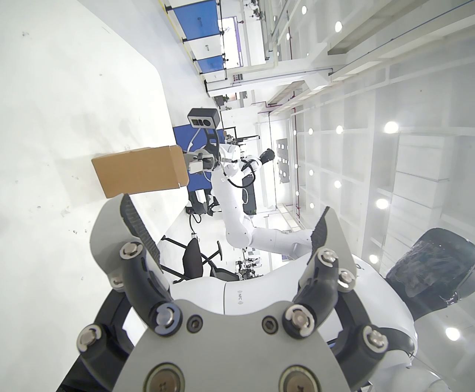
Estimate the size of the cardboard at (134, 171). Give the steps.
True size ≈ 17.2 cm
Endpoints: (98, 177), (185, 164)
Apparent size = √((185 - 98)² + (177 - 164)²) = 88 px
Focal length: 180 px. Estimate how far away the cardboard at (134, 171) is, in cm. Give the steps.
Distance = focal length · true size / apparent size = 180 · 17.2 / 88 = 35.2 cm
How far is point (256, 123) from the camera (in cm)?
667.3
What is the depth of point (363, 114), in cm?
444.4
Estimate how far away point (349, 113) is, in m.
4.843
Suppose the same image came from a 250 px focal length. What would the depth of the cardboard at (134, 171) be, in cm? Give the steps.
Distance = focal length · true size / apparent size = 250 · 17.2 / 88 = 48.9 cm
